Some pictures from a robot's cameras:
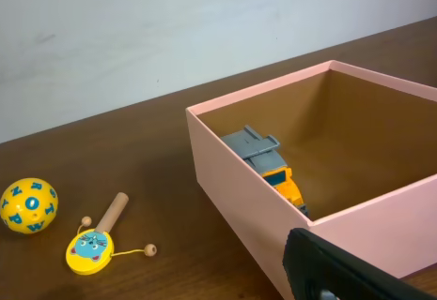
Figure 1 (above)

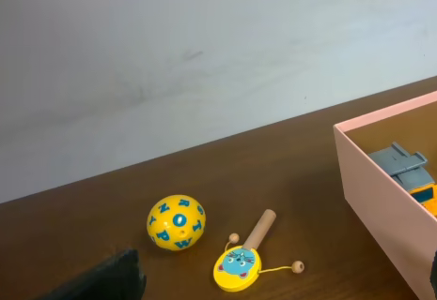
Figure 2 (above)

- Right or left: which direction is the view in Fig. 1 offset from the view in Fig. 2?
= right
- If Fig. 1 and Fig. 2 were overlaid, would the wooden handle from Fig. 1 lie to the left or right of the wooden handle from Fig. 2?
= left
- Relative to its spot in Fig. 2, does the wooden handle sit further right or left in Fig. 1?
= left
